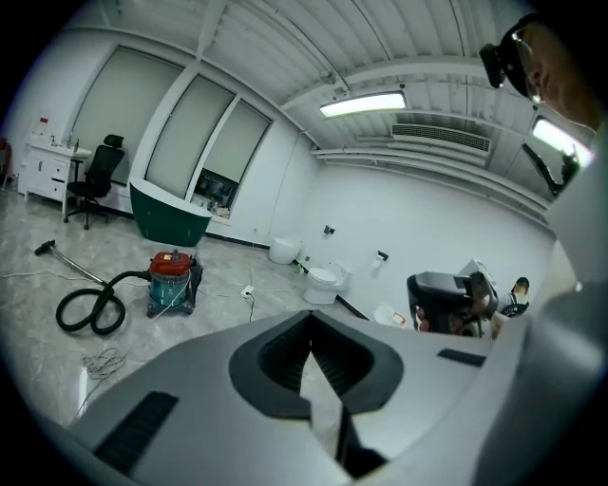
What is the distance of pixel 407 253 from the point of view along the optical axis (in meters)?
1.851

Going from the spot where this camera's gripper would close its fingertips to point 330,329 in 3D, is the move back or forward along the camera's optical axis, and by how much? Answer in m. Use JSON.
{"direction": "back", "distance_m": 0.026}

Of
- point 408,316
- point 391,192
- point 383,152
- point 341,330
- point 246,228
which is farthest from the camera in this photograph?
point 246,228

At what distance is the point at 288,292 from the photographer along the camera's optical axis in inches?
77.88

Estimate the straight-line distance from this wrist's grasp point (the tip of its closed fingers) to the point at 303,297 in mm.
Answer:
2075

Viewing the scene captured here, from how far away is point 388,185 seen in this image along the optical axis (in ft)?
7.217

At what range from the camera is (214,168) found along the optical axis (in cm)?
215.1

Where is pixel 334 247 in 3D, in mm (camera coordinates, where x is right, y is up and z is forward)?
(543, -92, 2676)

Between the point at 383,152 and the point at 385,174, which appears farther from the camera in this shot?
the point at 385,174

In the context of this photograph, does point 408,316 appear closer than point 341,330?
No

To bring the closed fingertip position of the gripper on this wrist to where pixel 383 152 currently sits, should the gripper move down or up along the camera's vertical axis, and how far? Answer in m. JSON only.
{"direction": "up", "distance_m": 1.491}

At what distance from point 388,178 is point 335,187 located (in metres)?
1.078

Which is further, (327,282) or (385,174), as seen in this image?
(385,174)

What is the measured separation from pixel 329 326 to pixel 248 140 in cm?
318.5

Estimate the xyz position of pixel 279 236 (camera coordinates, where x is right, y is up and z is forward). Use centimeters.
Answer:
(-64.1, 13.6, 343.4)

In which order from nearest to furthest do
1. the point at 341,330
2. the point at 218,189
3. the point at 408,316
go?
the point at 341,330 → the point at 408,316 → the point at 218,189

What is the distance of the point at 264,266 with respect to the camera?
2.452 meters

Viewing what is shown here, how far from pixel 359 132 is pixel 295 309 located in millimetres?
3065

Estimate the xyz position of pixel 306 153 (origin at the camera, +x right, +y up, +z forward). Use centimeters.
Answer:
(0.4, 205.2, 298.1)

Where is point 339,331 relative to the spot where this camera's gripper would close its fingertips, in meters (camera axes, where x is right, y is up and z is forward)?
(0.012, 0.000, -0.033)

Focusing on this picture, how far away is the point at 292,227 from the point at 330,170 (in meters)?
1.645

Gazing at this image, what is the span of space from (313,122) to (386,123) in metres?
1.449

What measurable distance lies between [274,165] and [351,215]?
6.056 ft

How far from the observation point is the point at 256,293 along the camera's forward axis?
1639 mm

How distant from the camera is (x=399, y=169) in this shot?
2.064 metres

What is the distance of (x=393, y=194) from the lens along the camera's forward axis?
211.5cm

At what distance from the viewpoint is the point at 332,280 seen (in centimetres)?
194.6
